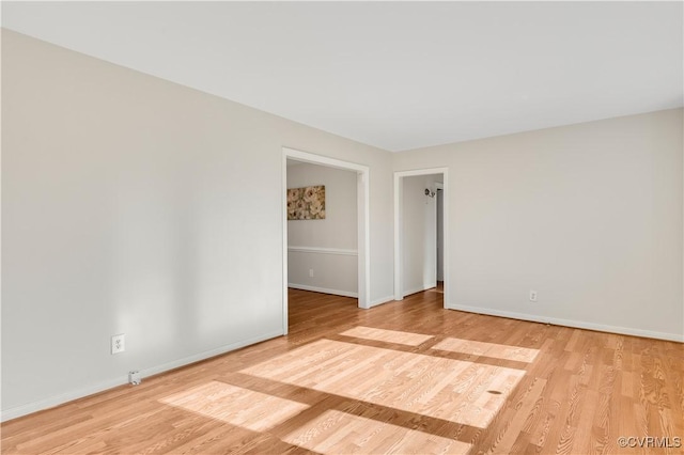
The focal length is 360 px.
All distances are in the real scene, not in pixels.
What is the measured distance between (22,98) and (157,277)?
1443mm

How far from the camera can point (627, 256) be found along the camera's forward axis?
3.85m

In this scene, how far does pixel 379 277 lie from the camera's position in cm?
545

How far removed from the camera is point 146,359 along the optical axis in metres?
2.80

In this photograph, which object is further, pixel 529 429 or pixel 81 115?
pixel 81 115

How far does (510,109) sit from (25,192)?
13.4 feet

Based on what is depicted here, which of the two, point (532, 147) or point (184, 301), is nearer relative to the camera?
point (184, 301)

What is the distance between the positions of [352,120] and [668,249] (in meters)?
3.54

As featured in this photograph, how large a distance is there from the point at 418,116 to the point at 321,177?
8.88 ft

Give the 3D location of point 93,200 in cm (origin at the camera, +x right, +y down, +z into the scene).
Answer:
(-174, -19, 251)

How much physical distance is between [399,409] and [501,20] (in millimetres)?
2452

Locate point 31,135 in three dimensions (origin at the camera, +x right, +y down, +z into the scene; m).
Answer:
(-1.95, -0.58, 2.25)

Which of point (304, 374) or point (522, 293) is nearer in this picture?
point (304, 374)

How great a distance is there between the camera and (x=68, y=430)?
2.06 meters

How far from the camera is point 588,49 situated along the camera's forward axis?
2416mm

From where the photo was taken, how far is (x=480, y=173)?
4828 millimetres

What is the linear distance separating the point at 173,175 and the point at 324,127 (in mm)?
1955

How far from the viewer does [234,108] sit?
11.2ft

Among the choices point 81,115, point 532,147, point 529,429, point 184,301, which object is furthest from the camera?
point 532,147

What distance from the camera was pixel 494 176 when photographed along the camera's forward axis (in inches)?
186

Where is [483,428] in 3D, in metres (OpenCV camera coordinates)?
(0.82, 1.17, 2.08)

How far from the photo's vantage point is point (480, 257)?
485cm

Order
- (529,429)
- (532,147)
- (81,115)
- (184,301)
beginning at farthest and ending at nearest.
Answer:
(532,147)
(184,301)
(81,115)
(529,429)
